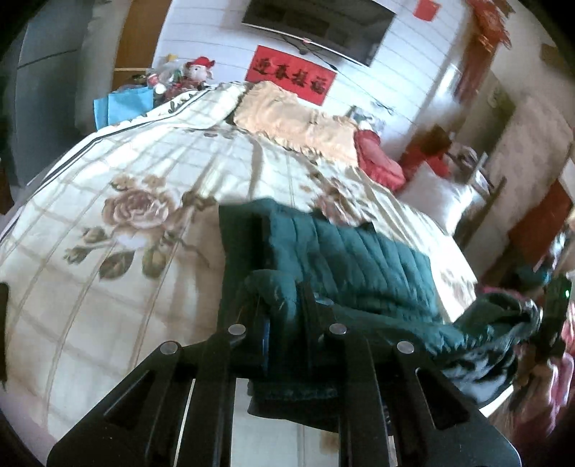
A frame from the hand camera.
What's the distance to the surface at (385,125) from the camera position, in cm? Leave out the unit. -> 120.9
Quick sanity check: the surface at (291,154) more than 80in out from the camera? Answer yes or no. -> no
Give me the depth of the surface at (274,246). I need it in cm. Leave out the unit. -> 28.5
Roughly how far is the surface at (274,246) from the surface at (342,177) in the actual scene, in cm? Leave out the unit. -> 60.3
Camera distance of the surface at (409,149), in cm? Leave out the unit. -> 127.5
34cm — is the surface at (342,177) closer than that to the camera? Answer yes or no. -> no
